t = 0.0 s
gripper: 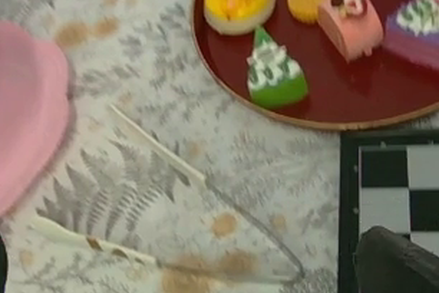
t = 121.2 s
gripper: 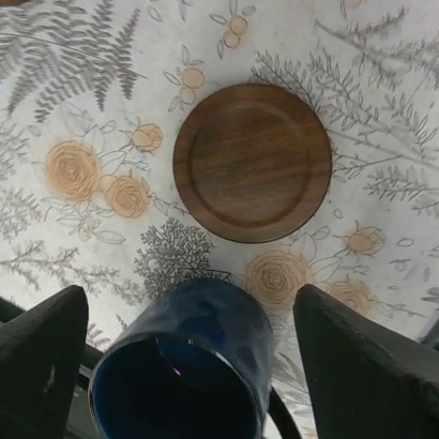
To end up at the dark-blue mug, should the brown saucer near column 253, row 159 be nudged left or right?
Left.

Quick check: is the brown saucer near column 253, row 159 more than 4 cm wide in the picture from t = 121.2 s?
Yes.

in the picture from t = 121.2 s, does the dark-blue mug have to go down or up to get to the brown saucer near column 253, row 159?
Up.

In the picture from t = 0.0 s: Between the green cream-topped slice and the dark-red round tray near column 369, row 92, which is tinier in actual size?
The green cream-topped slice.

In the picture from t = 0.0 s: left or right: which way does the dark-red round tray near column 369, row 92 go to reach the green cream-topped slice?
Left.

